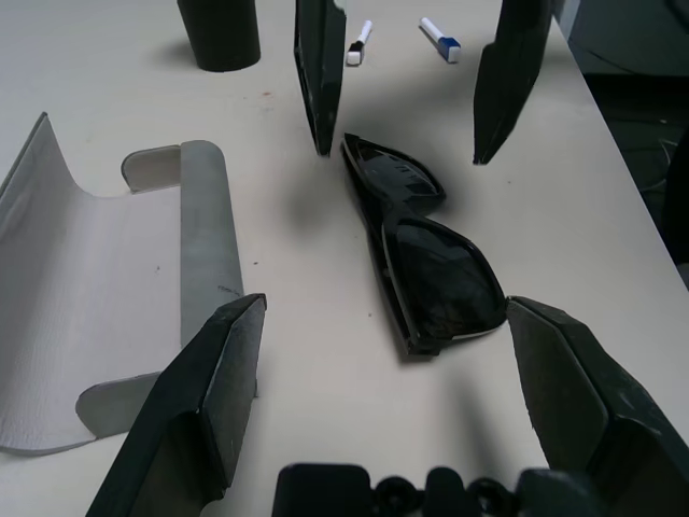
Q1. Is the point at x=51, y=409 nearer the camera than the point at x=626, y=403 is? Reply YES or NO.
A1. NO

Q2. From this vantage point, how far off is the point at x=180, y=491? Report lengths in meters.
A2. 0.074

Q3. Along the viewing direction, how far away is the point at x=647, y=59? Report lengths in meters.
A3. 1.674

Q4. Of the two, the point at x=634, y=480 and the point at x=529, y=184, which one is farther back?
A4. point at x=529, y=184

Q5. Distance from the point at x=180, y=491 to the point at x=626, y=403? Report lengths in meters.
A5. 0.079

Q6. Say the depth of the point at x=34, y=491. Report lengths in meters.
A6. 0.131

